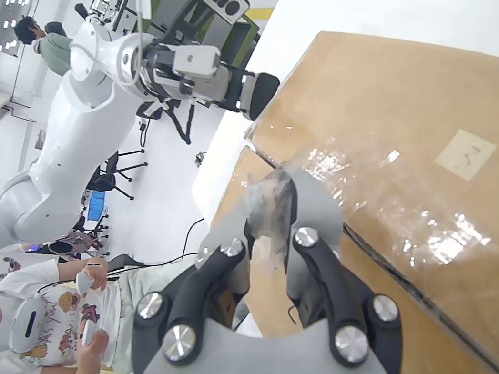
Input: Teleop here, how wide is the small paper tag so I can set the jaws? A rough figure will do.
Output: 0.02 meters
